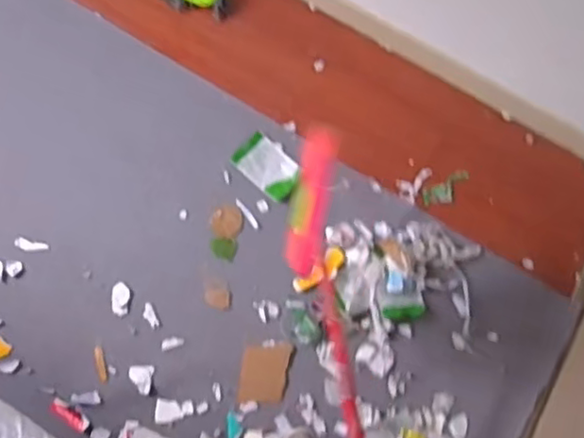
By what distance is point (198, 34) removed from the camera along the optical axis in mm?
1756

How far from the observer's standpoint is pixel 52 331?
1.500 m

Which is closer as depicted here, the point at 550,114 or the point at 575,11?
the point at 575,11

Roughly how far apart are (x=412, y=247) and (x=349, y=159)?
0.301 meters

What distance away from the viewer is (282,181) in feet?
5.378

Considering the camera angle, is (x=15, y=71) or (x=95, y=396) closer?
(x=95, y=396)

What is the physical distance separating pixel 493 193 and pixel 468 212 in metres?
0.082

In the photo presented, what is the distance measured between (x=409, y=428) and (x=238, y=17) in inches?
44.54

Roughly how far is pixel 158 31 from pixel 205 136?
0.339m

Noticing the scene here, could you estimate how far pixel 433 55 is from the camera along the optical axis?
1.797m

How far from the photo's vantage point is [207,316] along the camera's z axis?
1.558m

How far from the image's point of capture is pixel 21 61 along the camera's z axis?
1.669 metres

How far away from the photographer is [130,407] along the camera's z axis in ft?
4.816

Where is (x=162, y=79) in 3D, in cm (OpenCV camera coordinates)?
(-34.4, -37.0, 170.0)

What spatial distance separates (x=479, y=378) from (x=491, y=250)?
31.4 cm

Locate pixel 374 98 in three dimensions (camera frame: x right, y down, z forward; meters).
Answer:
(0.217, -0.320, 1.743)

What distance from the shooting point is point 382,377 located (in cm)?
156.0

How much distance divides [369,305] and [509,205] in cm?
46.8

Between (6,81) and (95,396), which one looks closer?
(95,396)

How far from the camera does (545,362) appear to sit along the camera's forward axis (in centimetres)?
158.8

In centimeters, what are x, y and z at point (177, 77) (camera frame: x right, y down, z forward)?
(-30.3, -37.5, 170.1)
